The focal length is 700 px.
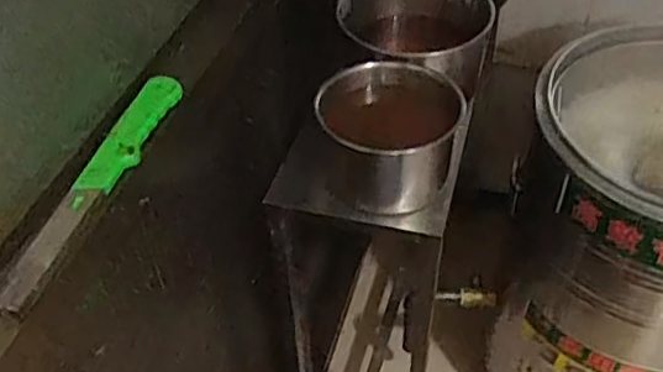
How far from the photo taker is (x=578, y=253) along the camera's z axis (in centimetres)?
107.4

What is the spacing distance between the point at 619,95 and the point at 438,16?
35.4 cm

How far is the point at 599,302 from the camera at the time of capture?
1.112 metres

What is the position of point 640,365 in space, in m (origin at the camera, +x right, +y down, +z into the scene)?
(0.509, 0.295, 1.163)

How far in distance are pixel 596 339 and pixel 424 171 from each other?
486 millimetres

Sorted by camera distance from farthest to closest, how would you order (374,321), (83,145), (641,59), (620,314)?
1. (374,321)
2. (641,59)
3. (620,314)
4. (83,145)

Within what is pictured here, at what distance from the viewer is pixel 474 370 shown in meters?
1.594

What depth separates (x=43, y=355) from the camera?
4.538 feet

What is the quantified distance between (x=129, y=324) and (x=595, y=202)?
93.0 cm

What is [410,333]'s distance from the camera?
167.3cm

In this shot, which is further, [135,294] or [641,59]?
[135,294]

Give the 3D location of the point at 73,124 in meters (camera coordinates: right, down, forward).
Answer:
(-0.243, -0.058, 0.664)

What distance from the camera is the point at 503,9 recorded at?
4.549 ft

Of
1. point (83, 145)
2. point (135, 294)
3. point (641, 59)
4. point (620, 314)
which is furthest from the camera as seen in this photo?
point (135, 294)

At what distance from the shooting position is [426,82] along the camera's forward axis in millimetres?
989

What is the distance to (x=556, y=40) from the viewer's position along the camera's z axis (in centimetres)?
150.5

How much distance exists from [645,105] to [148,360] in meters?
1.092

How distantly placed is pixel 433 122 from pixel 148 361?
83.0 cm

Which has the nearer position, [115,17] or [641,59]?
[115,17]

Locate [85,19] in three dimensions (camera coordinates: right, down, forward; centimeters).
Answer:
(-23.5, -16.0, 67.5)

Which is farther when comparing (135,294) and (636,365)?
(135,294)

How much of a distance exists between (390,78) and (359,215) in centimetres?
20.3

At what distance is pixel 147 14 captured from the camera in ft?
2.364
